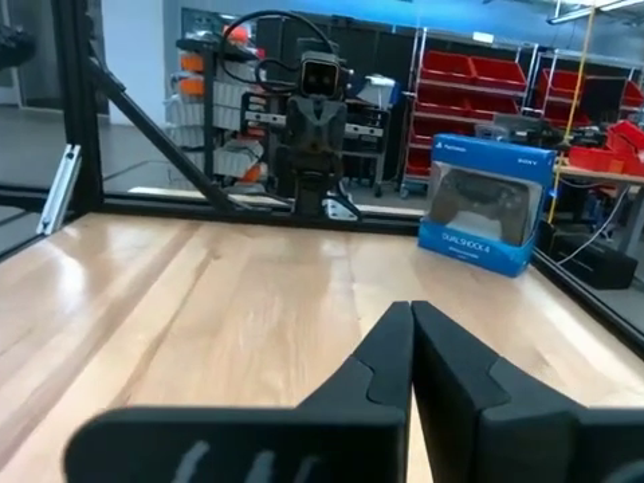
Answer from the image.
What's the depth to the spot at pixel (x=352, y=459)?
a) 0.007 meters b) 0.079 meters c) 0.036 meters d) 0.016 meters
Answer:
c)
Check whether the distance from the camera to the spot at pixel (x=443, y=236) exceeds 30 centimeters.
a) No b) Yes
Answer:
b)
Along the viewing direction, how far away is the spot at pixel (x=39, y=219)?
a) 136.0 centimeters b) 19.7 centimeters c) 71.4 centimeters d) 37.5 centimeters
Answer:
c)
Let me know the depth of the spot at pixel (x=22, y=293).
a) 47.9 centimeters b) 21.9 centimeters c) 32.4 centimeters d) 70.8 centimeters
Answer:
a)
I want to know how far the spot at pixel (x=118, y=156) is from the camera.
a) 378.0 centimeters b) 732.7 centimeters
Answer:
a)
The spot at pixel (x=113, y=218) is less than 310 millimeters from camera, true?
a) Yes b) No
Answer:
b)
